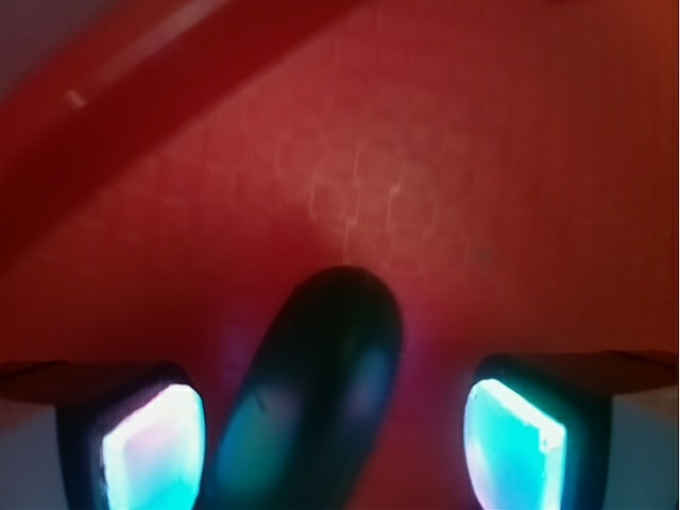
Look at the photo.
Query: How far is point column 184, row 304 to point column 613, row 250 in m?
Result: 0.113 metres.
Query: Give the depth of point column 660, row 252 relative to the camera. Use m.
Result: 0.092 metres.
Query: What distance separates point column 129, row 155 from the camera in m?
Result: 0.077 metres.
